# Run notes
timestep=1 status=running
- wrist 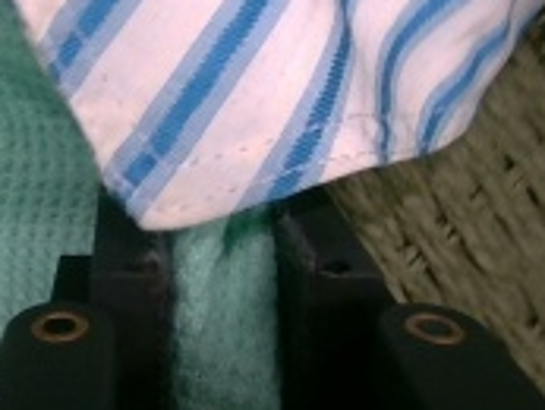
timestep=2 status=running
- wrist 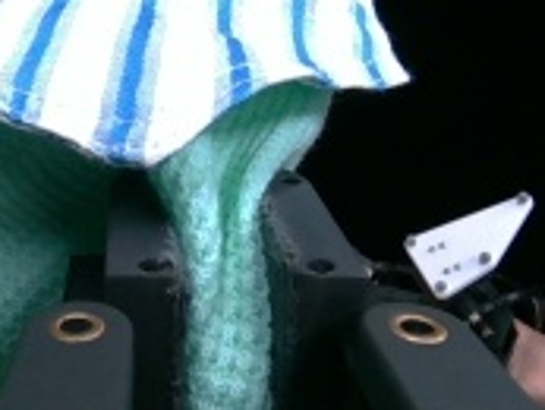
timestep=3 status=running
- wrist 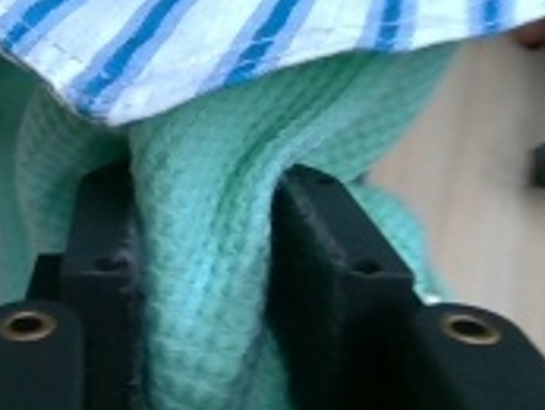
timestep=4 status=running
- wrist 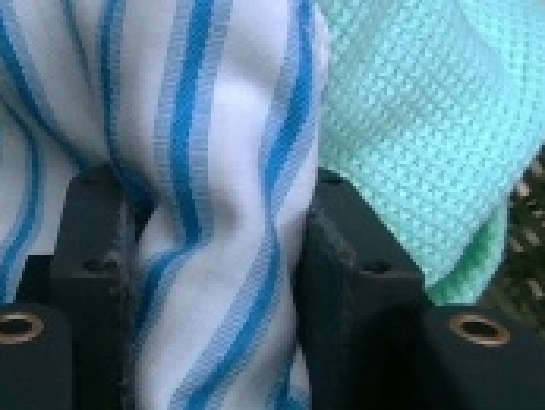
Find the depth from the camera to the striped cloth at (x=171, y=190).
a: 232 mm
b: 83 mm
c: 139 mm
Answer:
b: 83 mm
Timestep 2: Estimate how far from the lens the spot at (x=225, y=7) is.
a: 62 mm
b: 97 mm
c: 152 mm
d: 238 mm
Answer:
b: 97 mm
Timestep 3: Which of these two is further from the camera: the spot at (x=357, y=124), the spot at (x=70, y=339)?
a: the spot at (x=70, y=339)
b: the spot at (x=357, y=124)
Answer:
b: the spot at (x=357, y=124)
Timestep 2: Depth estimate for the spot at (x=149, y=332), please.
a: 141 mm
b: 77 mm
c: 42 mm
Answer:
b: 77 mm
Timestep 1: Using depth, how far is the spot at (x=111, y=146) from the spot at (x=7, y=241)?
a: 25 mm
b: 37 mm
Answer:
a: 25 mm
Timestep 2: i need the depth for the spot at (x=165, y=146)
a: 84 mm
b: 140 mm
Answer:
a: 84 mm
